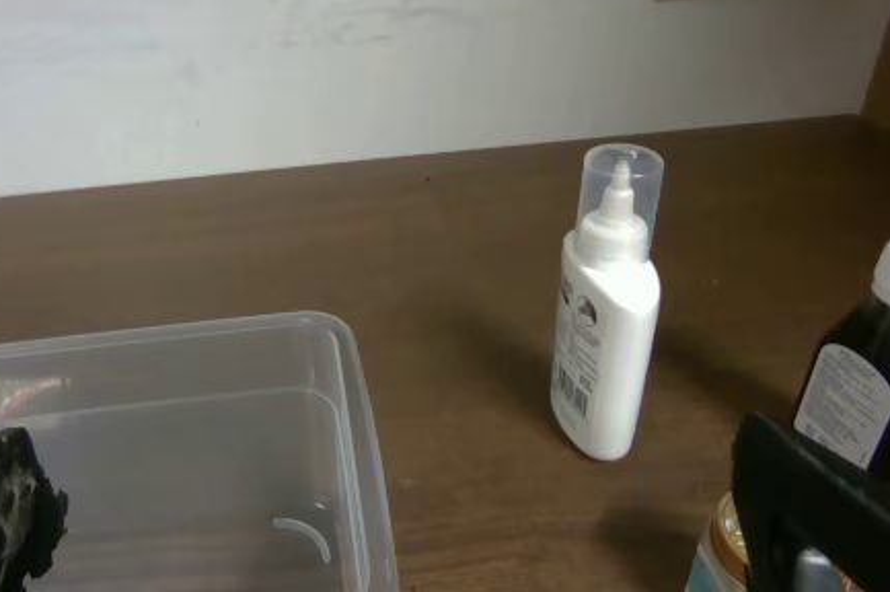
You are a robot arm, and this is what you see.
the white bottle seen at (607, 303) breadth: 0.039 m
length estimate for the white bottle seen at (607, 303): 0.143 m
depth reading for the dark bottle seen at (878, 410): 0.257 m
